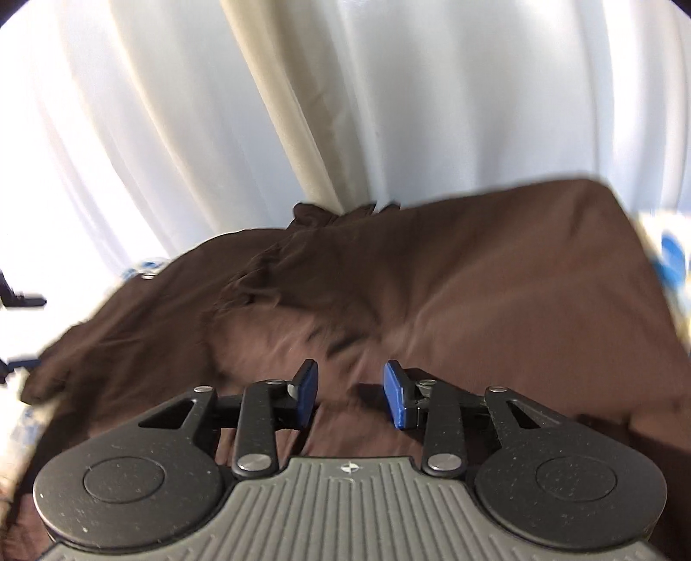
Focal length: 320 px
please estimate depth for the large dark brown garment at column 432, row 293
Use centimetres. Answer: 22.6cm
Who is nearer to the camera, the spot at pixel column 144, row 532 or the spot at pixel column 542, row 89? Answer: the spot at pixel column 144, row 532
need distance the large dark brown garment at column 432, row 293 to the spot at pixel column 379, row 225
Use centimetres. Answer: 8.6cm
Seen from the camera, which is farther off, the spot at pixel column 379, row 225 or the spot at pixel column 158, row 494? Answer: the spot at pixel column 379, row 225
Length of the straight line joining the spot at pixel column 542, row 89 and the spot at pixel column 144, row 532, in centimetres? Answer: 46.0cm
